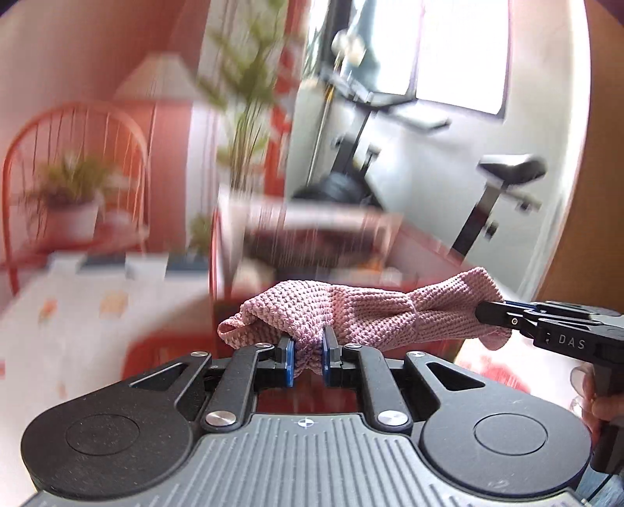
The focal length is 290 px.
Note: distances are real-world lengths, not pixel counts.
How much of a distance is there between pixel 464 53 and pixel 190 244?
4.984 feet

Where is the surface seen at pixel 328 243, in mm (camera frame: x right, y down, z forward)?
(32, -29, 418)

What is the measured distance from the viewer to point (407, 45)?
1.184 meters

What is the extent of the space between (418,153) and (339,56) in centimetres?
75.3

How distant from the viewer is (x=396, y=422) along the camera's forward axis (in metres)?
0.058

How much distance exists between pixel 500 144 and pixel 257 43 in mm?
988

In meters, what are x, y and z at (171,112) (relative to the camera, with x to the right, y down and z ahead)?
(-0.355, -0.398, 0.634)

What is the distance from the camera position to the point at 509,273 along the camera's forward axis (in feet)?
3.350

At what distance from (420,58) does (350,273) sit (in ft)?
4.720

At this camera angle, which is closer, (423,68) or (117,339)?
(117,339)

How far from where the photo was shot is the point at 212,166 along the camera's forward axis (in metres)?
0.798

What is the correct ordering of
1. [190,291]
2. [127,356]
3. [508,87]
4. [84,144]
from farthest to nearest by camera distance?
[508,87], [84,144], [190,291], [127,356]

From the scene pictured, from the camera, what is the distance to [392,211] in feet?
4.494

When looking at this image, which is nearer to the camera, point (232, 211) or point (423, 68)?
point (232, 211)

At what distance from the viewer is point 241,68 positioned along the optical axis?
0.713m

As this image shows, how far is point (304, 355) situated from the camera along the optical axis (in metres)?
0.141

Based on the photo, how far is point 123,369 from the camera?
0.883 ft
